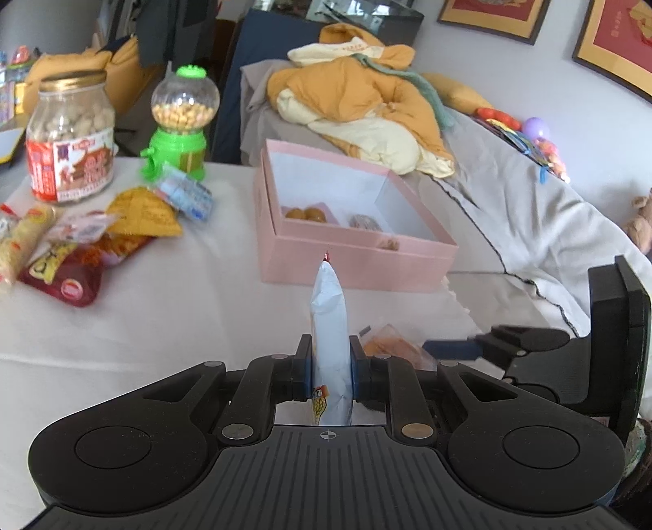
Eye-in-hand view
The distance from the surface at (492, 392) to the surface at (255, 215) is 31 cm.
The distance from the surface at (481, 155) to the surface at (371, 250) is 95 cm.
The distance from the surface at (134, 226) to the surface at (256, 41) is 145 cm.
